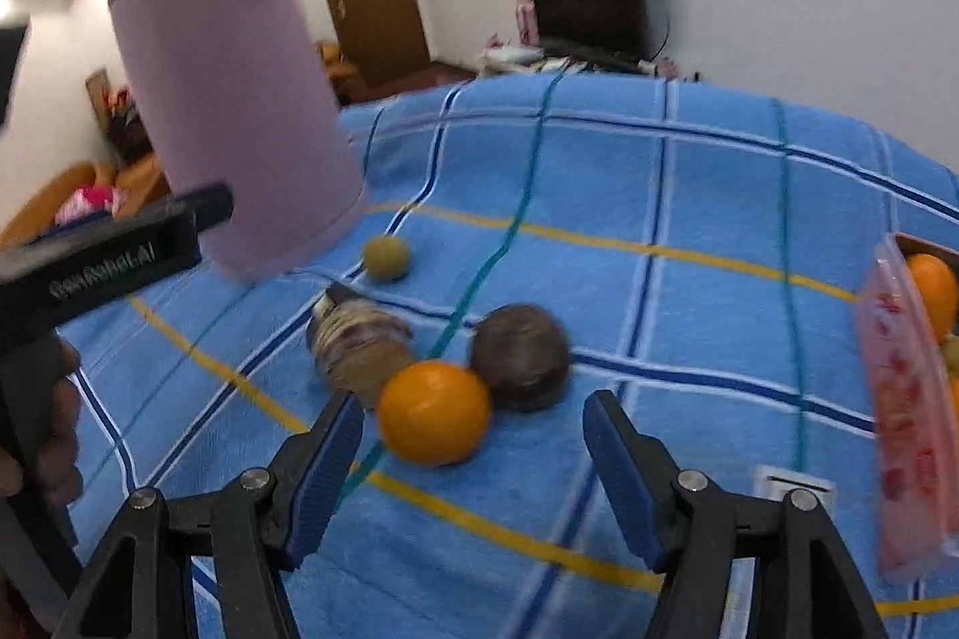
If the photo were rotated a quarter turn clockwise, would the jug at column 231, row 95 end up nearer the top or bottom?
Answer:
top
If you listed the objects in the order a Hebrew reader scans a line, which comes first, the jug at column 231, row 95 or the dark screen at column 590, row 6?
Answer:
the dark screen
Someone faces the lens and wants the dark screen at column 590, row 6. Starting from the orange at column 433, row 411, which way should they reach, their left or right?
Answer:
left
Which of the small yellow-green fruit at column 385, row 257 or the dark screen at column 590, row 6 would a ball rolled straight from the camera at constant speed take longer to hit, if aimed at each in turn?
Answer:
the dark screen
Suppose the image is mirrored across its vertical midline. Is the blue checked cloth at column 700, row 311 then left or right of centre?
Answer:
left
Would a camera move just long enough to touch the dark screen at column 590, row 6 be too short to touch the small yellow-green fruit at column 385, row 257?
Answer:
no
